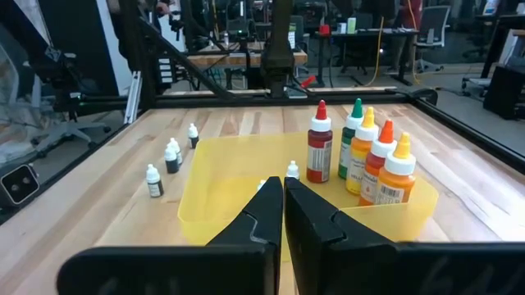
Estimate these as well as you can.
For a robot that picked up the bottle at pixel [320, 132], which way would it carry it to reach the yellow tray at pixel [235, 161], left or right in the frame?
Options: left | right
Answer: left
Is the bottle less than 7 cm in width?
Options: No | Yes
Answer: Yes
